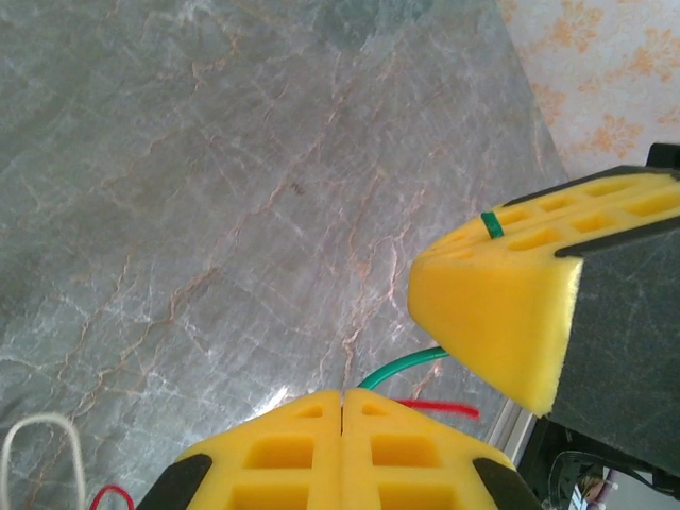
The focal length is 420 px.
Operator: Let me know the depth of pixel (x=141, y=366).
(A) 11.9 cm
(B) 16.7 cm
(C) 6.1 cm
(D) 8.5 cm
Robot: B
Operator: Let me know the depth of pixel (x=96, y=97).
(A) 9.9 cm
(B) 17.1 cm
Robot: B
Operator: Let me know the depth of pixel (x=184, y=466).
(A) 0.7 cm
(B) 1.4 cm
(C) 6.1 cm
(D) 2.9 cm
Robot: C
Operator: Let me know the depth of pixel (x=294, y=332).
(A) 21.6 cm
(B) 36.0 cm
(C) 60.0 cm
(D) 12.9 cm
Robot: A
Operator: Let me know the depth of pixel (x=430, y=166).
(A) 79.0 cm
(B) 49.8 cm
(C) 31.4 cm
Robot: C
